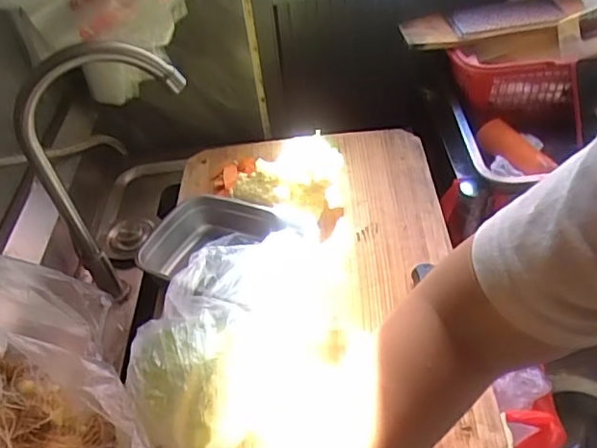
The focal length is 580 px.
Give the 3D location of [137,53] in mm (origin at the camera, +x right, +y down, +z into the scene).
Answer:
(-145, -154, 521)

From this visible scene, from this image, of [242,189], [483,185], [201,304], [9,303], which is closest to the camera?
[9,303]

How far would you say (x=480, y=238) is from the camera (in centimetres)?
32.5

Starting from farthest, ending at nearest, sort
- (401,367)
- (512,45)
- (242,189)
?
(512,45)
(242,189)
(401,367)

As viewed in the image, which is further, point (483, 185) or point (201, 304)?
point (483, 185)

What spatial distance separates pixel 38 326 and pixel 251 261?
8.01 inches

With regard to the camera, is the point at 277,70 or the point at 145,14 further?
the point at 277,70

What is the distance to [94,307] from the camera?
1.853 ft

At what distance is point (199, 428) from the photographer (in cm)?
45.5

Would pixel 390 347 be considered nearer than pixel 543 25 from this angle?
Yes

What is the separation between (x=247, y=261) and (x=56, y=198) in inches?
8.11

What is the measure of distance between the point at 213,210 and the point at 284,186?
0.093 m

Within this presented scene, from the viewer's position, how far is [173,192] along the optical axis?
840mm

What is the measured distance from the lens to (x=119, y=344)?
0.622 metres

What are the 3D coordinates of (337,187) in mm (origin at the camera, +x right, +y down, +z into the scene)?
(49, -46, 736)

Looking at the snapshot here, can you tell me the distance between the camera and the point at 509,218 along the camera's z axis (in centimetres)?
31.1

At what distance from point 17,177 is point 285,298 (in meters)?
0.322

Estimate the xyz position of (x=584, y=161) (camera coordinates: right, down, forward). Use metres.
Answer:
(0.134, -0.029, 0.273)

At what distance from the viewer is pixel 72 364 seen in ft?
1.559

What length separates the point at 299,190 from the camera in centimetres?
66.8

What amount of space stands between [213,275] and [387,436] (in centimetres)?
29.1

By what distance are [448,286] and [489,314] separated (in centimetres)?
2.8

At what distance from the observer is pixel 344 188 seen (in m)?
0.741
